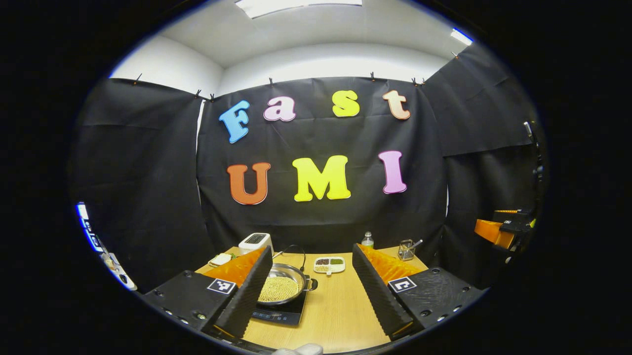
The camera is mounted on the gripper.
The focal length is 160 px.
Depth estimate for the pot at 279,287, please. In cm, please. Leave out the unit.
46.5
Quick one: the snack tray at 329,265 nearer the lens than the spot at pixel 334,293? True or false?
false
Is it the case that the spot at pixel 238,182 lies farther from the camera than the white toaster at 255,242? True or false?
true
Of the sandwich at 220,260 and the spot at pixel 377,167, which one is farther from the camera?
spot at pixel 377,167
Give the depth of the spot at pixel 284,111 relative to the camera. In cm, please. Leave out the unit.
99.9
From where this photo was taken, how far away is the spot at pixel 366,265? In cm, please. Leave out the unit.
10.2
